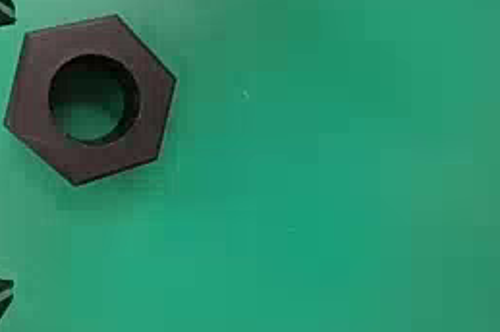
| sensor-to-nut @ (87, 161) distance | 24.0 cm |
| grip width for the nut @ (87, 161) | 8.5 cm |
